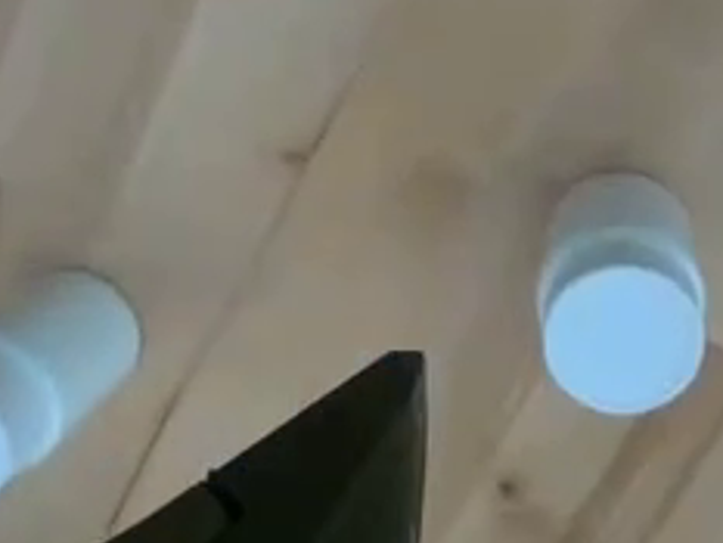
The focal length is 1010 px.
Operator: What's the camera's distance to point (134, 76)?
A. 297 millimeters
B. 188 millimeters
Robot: A. 297 millimeters
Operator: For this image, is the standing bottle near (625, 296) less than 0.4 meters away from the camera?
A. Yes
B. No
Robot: A. Yes
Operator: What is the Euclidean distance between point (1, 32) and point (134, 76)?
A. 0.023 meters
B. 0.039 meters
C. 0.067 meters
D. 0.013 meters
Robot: B. 0.039 meters
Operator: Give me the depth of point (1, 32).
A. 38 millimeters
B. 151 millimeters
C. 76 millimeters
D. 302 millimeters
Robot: D. 302 millimeters
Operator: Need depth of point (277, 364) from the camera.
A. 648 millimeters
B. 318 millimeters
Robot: B. 318 millimeters
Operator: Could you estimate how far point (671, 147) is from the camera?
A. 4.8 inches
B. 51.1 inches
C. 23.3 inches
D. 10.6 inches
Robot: D. 10.6 inches
